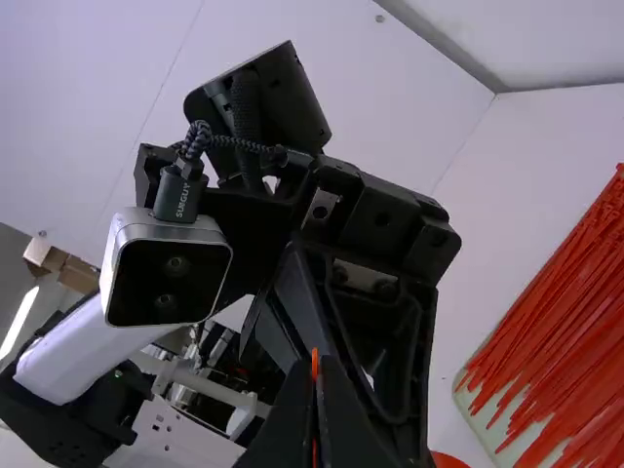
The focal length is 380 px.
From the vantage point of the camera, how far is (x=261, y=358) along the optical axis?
0.575ft

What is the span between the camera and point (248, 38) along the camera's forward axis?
0.735m

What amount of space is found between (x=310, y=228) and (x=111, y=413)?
32.4cm

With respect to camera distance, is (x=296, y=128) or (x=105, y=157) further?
(x=105, y=157)

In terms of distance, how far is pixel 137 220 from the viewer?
136mm

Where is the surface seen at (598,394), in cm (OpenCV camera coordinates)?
(27.8, 15.2, 36.9)

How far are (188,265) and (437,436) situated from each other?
0.508 m

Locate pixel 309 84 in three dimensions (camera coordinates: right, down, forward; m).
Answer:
(-0.002, -0.086, 0.214)

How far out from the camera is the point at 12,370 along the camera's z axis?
1.037 feet

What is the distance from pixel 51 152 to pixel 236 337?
1.256 m

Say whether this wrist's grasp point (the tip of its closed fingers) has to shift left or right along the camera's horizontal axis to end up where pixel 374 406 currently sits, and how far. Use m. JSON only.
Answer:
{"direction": "right", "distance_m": 0.017}

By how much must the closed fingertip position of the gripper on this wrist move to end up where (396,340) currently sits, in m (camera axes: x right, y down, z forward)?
(0.032, 0.006, 0.056)

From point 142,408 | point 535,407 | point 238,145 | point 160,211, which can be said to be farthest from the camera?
point 535,407

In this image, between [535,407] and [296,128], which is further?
[535,407]

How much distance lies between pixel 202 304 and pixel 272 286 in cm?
3.0

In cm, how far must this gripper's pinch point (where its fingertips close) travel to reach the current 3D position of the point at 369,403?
2.7

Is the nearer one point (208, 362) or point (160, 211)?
point (160, 211)

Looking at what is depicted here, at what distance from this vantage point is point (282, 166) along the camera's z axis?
199 millimetres

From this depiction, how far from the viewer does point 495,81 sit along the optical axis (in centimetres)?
80.9

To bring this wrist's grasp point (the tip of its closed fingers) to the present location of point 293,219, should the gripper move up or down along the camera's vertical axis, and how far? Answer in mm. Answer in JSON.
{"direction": "up", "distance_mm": 43}

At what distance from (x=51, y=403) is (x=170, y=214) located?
0.967ft

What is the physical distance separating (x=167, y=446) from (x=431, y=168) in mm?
725

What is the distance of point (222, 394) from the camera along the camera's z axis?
1.221 metres

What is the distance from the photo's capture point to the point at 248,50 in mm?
741

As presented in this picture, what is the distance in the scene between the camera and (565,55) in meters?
0.592

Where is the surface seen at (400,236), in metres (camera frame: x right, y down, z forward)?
(0.036, -0.001, 0.160)

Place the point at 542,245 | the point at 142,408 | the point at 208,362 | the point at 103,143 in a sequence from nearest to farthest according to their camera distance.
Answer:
1. the point at 142,408
2. the point at 542,245
3. the point at 103,143
4. the point at 208,362
